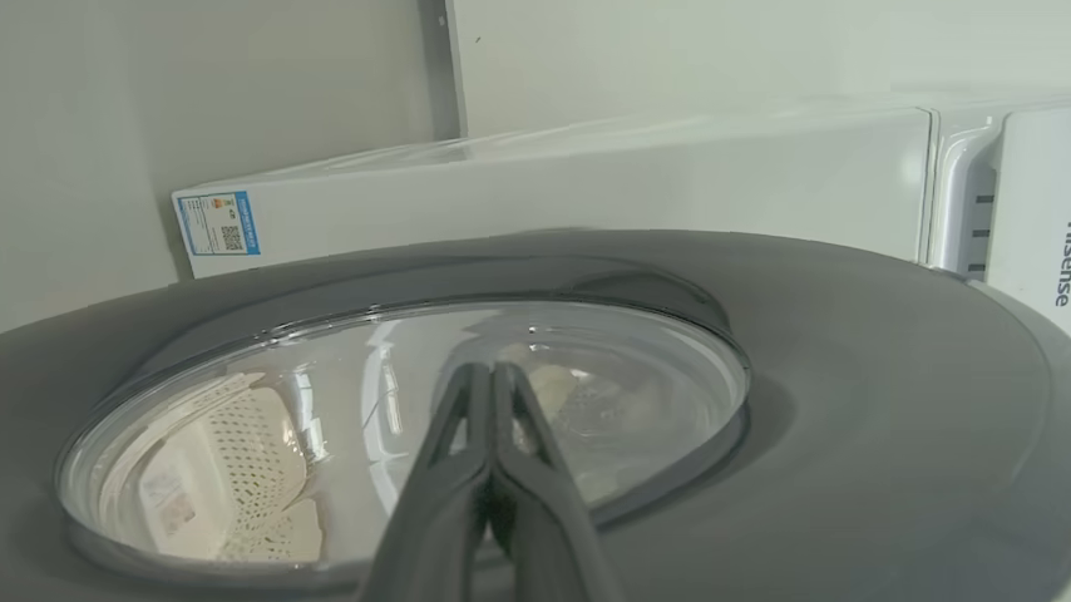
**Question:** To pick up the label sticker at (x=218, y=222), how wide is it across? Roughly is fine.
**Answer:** It measures about 7cm.

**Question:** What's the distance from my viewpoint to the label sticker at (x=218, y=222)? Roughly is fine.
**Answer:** That's 66cm.

